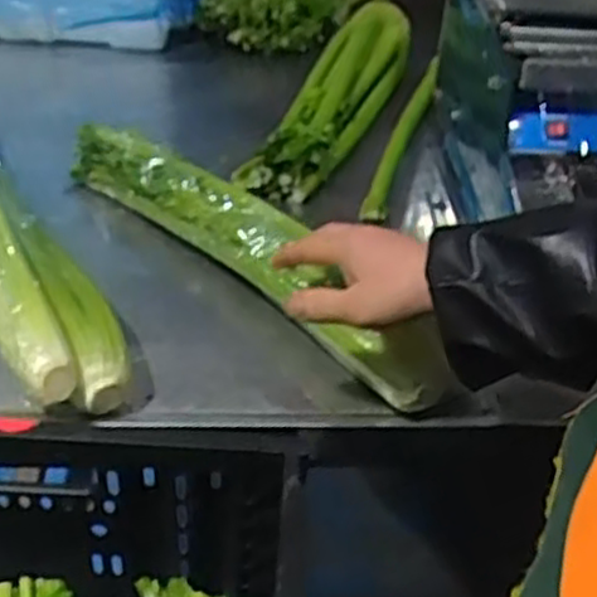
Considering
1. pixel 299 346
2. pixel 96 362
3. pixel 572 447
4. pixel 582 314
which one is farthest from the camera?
pixel 299 346

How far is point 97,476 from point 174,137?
0.53 metres

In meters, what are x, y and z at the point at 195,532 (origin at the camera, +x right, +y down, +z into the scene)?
(-0.076, 0.172, 0.638)

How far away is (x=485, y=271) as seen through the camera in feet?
1.66

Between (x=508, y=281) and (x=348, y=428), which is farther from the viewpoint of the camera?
(x=348, y=428)

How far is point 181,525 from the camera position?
2.073 ft

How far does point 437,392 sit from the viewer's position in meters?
0.65

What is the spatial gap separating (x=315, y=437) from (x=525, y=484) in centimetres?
101.8

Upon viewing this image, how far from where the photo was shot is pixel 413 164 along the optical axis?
948mm

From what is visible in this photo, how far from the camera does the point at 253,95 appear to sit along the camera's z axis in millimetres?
1070

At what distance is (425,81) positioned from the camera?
107.8 cm

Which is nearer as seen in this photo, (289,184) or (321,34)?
(289,184)

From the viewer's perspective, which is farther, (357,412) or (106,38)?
(106,38)

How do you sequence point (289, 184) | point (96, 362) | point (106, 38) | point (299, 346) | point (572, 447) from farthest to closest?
point (106, 38) → point (289, 184) → point (299, 346) → point (96, 362) → point (572, 447)

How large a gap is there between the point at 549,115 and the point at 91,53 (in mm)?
597

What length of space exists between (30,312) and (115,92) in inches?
20.18

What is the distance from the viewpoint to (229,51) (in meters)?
1.12

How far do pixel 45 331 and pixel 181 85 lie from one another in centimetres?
54.9

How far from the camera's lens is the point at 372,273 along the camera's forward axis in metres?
0.56

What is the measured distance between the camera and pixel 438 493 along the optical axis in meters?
1.51

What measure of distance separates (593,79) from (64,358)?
0.49m

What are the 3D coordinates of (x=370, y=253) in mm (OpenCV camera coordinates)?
(47, -28, 567)

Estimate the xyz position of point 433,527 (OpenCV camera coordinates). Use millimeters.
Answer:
(236, 398, 1495)
